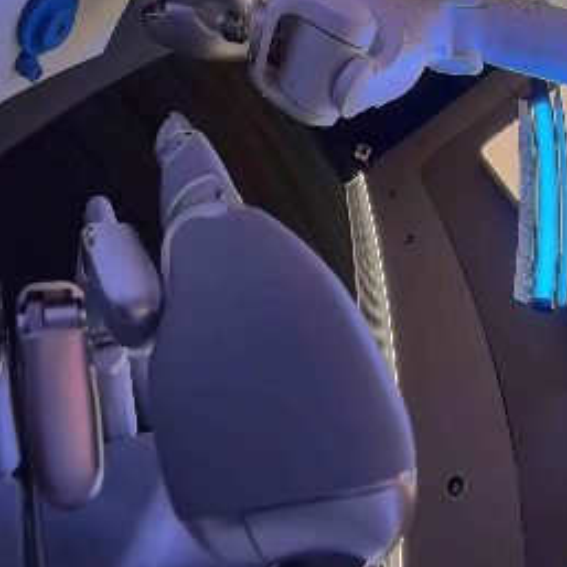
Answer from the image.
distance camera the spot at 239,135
151.4 cm.
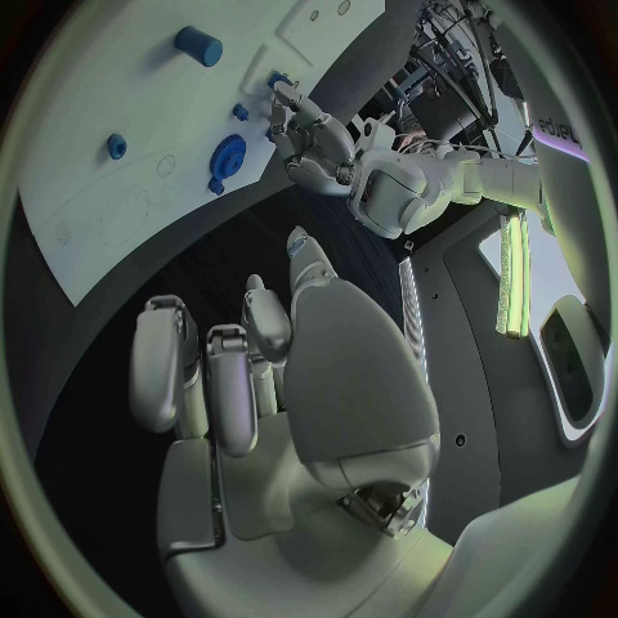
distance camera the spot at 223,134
16.8 cm.
